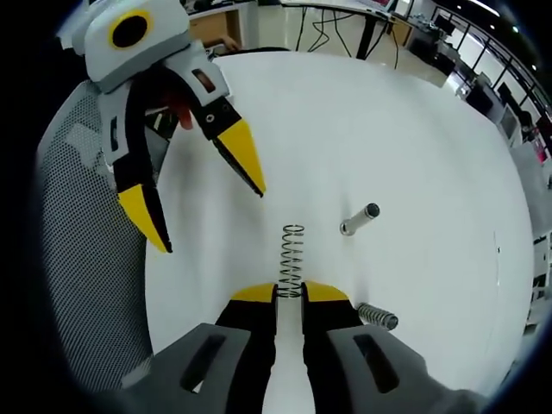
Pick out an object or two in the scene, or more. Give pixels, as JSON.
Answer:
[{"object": "spring", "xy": [291, 254]}]

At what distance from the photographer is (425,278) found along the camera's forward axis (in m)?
0.15

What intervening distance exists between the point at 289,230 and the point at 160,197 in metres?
0.16

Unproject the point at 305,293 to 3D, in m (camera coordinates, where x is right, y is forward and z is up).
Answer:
(0.013, 0.096, -0.051)

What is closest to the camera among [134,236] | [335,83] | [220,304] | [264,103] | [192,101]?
[192,101]

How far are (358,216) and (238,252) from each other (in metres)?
0.11

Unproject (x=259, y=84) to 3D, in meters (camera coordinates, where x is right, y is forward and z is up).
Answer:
(-0.041, 0.260, 0.204)

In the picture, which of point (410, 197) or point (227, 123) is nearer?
point (227, 123)

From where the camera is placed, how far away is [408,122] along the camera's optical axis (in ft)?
0.79

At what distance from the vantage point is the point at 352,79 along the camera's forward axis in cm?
27.6

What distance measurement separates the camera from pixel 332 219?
181mm

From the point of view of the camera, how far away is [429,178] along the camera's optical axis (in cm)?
20.3

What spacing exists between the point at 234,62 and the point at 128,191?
0.37 meters

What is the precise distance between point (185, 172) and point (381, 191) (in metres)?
0.23

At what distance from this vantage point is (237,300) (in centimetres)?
8.4

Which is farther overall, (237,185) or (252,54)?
(252,54)

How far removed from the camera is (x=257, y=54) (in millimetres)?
309

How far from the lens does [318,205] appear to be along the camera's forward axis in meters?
0.19
